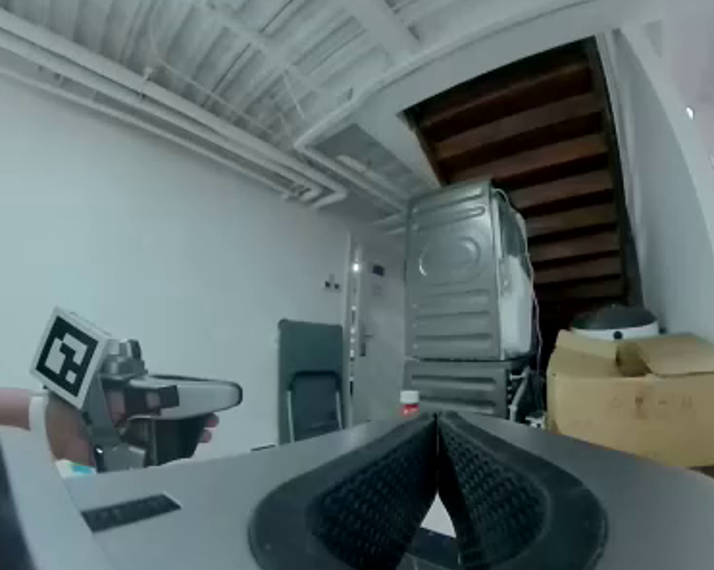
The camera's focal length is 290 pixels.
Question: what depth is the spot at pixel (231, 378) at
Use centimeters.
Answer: 211.7 cm

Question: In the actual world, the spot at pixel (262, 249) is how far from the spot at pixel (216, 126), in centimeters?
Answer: 99.4 cm

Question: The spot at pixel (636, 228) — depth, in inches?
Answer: 63.1 in

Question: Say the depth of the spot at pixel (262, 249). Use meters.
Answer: 2.448 m

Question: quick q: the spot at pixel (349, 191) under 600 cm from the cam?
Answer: Yes

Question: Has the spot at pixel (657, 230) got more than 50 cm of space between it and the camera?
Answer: Yes

